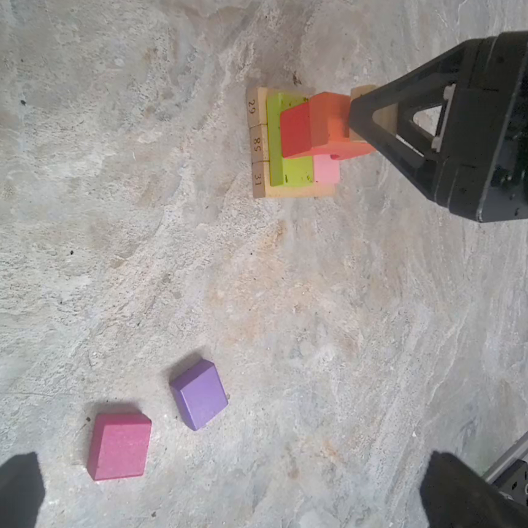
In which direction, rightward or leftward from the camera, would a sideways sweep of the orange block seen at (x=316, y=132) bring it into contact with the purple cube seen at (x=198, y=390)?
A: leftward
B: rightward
A
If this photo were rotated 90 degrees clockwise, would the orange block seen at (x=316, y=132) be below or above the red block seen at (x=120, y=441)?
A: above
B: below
B
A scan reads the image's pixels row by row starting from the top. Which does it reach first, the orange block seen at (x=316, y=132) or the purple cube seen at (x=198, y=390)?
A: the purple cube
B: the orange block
B
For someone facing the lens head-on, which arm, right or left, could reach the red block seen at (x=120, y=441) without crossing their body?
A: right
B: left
A
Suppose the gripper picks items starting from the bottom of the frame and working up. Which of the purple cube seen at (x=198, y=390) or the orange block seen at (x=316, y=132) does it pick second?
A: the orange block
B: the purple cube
A
